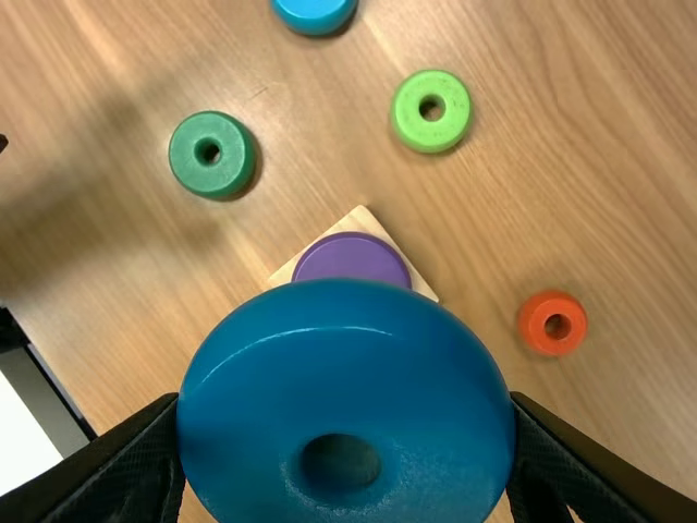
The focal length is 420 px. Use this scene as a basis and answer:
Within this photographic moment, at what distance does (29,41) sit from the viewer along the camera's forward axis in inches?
11.98

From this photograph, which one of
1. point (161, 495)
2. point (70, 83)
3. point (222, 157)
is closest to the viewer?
point (161, 495)

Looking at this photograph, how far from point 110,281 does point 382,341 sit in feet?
0.999

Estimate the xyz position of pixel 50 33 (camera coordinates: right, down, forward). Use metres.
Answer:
(-0.211, -0.167, 0.303)

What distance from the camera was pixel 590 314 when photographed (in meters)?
0.293

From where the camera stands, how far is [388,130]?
29.3cm

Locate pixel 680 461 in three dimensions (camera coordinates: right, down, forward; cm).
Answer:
(24.0, 14.1, 29.8)

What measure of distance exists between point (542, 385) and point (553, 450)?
0.264 m

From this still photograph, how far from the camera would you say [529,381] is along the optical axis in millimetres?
300

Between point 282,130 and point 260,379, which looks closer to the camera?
point 260,379

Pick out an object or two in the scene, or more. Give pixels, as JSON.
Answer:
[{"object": "purple ring", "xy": [349, 260]}, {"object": "dark blue ring", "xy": [349, 393]}]

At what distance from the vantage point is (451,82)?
269 mm

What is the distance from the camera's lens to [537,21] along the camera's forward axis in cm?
27.9

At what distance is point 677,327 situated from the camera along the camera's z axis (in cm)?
29.0

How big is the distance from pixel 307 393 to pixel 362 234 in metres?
0.197

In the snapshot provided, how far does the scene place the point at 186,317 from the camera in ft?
1.027

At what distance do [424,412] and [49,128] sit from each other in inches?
13.87

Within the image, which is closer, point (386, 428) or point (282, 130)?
point (386, 428)
